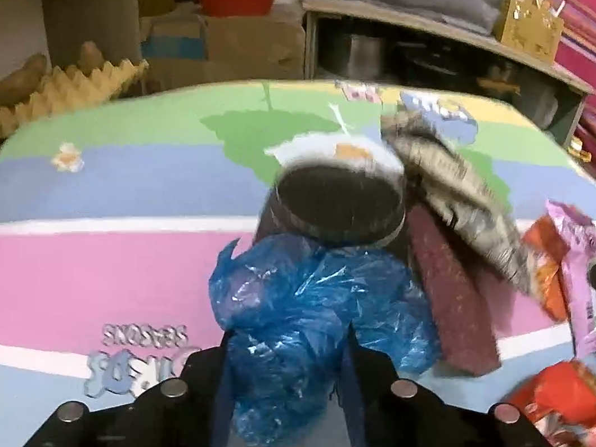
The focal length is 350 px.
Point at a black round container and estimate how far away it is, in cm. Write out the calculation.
Pixel: (330, 204)
Endpoints: (268, 197), (404, 218)
Size in pixels = sqrt((404 - 268)**2 + (218 - 197)**2) = 138 px
True size ~ 5.7 cm
Depth = focal length * true size / size in pixels = 350 * 5.7 / 138 = 14.5 cm
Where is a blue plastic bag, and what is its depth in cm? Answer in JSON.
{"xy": [288, 298], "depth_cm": 10.9}
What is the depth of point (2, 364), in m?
0.137
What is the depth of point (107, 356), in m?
0.153
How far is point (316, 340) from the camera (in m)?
0.103
